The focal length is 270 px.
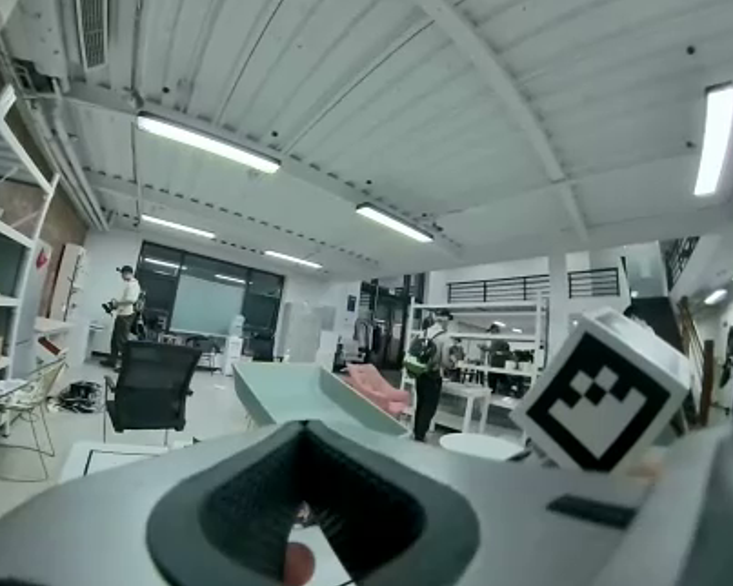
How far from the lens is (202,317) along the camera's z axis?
4436 mm

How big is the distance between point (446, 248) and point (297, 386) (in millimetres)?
4301

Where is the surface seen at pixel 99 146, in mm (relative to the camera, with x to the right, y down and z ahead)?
(-3049, -1804, 2013)

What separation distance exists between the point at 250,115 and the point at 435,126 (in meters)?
1.588

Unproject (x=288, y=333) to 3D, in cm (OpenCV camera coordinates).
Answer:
(-148.1, 80.2, 508.9)

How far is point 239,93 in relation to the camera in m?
1.729

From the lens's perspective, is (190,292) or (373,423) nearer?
(373,423)

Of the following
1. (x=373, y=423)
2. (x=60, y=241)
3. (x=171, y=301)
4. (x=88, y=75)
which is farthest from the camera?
(x=171, y=301)

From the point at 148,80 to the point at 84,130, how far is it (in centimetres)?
134.5

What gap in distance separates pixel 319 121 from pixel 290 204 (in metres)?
1.737

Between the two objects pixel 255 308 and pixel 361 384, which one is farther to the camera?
pixel 255 308

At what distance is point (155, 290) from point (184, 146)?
10.024 feet

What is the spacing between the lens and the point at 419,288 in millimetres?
5760

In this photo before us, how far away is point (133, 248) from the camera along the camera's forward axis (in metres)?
3.900

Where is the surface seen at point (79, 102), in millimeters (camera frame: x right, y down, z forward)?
(-2259, -1644, 1181)

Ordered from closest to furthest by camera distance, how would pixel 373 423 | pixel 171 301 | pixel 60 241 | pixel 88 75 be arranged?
pixel 373 423 < pixel 88 75 < pixel 60 241 < pixel 171 301

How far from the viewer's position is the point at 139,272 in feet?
12.772

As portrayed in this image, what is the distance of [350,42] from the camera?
54.81 inches

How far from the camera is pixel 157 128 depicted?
1.470 meters

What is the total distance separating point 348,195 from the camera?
3.048 meters

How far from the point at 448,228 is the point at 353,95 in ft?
8.471

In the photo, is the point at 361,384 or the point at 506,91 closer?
the point at 506,91

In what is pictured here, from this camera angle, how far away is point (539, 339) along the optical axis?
3.219 m
